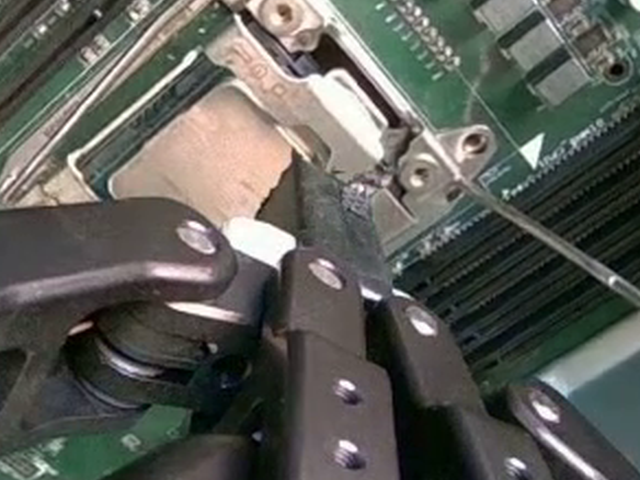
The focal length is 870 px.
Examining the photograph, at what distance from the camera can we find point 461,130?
192 mm

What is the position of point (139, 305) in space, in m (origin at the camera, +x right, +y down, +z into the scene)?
(-0.022, 0.008, 0.103)

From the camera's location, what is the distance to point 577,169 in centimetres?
19.4

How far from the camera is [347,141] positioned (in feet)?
0.587

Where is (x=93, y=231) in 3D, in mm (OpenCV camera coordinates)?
(-26, -1, 100)

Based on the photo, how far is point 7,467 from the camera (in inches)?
9.17

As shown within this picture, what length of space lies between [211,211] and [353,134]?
3.6 cm

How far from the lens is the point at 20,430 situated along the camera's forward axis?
0.316 feet

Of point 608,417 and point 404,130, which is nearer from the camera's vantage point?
point 404,130

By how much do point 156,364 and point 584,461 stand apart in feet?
0.179

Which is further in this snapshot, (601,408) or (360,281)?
(601,408)

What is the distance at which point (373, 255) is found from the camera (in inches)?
5.50

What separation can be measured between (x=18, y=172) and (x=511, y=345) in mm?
126

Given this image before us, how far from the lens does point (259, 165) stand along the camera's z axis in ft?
0.607

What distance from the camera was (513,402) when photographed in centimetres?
11.7

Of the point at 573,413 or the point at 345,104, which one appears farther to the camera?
the point at 345,104

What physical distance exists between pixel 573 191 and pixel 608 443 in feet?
0.307
